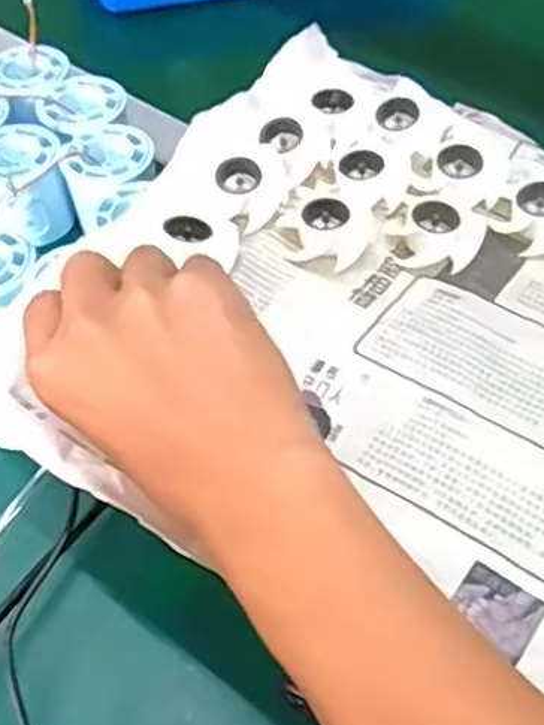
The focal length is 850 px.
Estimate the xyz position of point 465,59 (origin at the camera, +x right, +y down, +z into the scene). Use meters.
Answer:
(0.198, -0.308, 0.887)

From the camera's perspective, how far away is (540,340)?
362 millimetres

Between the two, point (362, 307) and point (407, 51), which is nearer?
point (362, 307)

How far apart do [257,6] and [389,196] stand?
0.478 meters

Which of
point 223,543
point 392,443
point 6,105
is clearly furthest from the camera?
point 6,105

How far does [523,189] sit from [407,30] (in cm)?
52.4

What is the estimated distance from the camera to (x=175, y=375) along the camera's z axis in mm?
272

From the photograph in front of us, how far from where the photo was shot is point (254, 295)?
0.385 meters

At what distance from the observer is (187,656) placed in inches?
14.44

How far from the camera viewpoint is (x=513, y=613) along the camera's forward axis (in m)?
0.285

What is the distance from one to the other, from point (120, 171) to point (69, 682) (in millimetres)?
286

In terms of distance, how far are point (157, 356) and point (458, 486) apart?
0.125 meters

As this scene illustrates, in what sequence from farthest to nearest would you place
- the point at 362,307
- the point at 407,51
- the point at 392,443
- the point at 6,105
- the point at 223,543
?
the point at 407,51 → the point at 6,105 → the point at 362,307 → the point at 392,443 → the point at 223,543

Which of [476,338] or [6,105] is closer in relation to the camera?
[476,338]

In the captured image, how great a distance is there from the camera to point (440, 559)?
0.298 m

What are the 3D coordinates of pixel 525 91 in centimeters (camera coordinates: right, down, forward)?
(26.6, -28.2, 90.6)

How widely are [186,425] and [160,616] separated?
0.488 ft

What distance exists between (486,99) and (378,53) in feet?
0.426

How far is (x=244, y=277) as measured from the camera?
39.2cm

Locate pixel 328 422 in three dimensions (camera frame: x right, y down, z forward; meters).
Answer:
(0.023, 0.024, 0.340)

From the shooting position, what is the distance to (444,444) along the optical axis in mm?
328

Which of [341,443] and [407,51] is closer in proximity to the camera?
[341,443]

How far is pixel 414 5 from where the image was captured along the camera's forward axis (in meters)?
0.847
